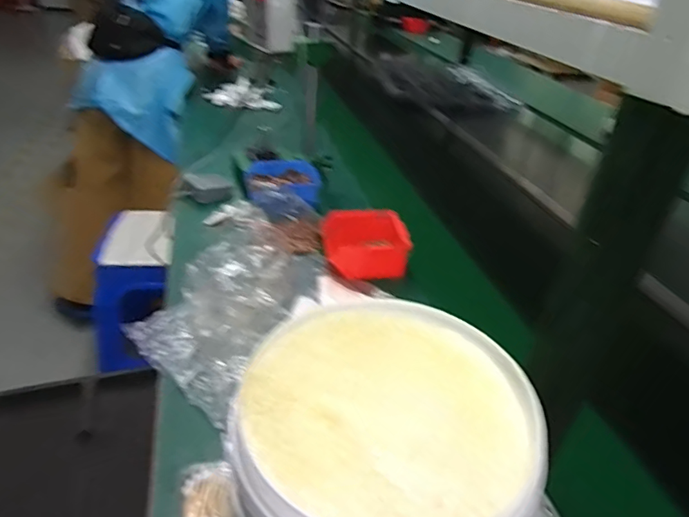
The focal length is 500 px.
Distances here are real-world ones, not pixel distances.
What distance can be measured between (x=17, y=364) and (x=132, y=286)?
0.74 metres

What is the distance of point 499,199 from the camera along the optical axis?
160.8 centimetres

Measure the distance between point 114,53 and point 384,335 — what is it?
1555mm

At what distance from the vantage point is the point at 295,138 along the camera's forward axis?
115.7cm

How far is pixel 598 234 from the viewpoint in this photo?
358 mm

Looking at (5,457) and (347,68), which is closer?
(5,457)

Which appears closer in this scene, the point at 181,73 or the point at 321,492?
the point at 321,492

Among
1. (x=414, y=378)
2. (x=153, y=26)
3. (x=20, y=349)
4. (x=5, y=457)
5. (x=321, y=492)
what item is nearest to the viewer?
(x=321, y=492)

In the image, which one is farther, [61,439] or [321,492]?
[61,439]

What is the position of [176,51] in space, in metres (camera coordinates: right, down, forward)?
(-0.545, -0.674, 1.635)

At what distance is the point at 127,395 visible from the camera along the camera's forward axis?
0.85 metres

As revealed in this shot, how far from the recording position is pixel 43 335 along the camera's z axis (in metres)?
1.90

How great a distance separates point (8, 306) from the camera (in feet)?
6.33

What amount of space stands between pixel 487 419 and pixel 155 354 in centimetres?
44.7

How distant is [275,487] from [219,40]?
2011 mm

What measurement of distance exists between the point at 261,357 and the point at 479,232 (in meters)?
1.34

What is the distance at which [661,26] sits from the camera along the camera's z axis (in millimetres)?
295

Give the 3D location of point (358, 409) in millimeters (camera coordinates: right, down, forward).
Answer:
(12, 120, 399)

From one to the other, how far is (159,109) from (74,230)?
2.119ft

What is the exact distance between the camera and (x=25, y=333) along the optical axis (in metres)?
1.89

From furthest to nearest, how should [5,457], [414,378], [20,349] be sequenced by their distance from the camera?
1. [20,349]
2. [5,457]
3. [414,378]

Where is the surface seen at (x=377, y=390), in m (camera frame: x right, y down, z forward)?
(0.027, 0.109, 0.416)

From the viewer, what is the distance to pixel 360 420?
1.278ft
